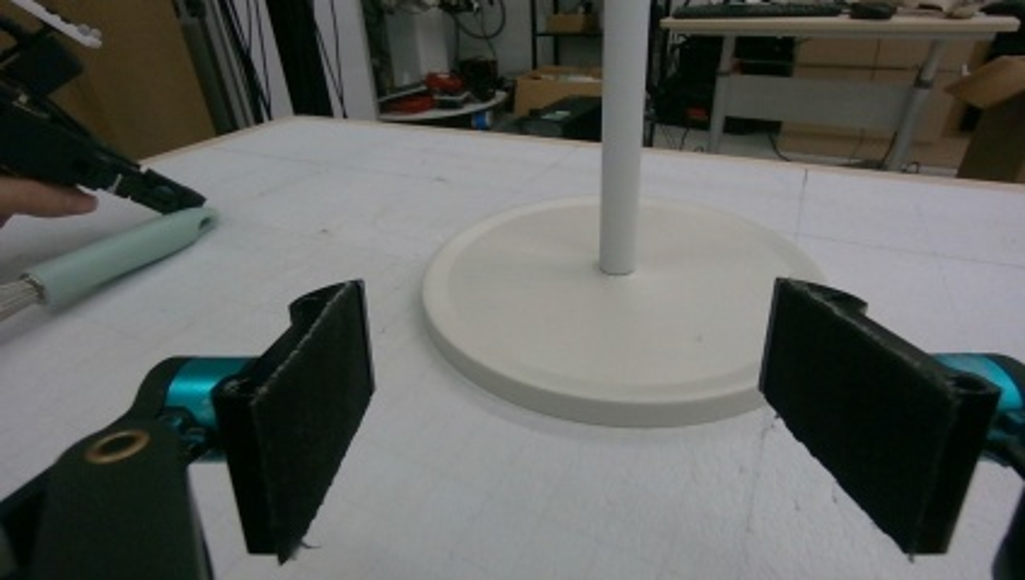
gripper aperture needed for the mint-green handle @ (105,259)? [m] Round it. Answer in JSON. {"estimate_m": 0.02}
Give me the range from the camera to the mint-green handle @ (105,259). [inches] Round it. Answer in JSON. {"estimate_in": 12}
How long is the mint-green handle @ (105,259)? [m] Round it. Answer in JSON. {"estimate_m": 0.12}
